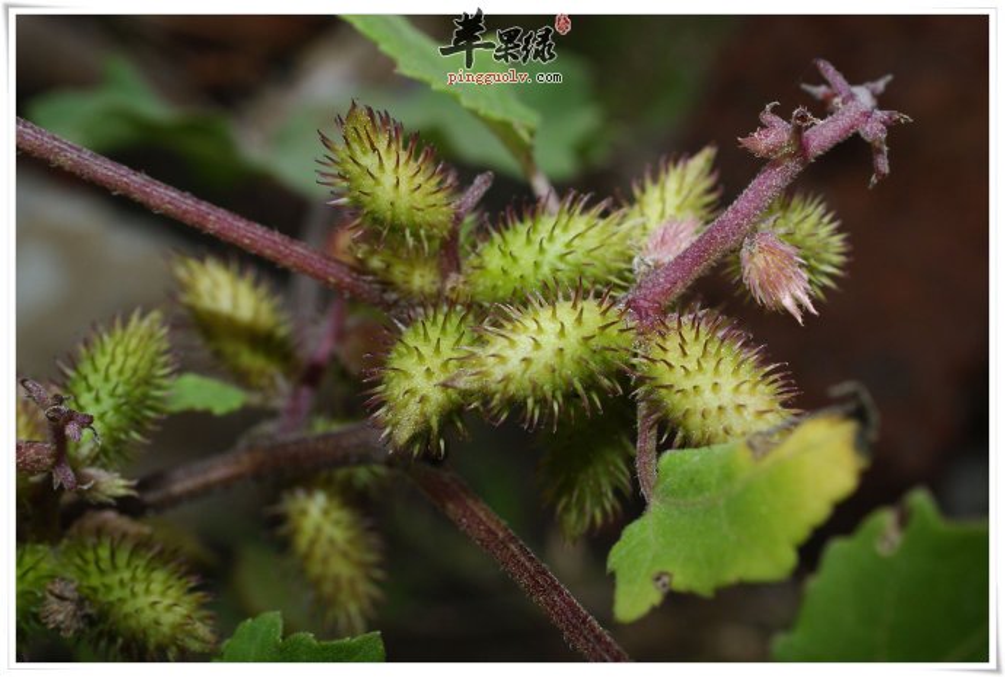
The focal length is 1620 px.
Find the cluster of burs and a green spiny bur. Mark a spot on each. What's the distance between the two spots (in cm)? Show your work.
Cluster of burs: pixel (565, 302), depth ≈ 14.3 cm
Green spiny bur: pixel (549, 252), depth ≈ 15.0 cm
Offset in the image plane ≈ 0.5 cm
Depth offset = 15.0 − 14.3 = 0.7 cm
Total distance = √(offset in the image plane² + depth offset²) = √(0.5² + 0.7²) = 0.9 cm
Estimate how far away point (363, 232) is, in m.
0.16
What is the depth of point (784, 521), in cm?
13.2
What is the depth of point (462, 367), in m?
0.14
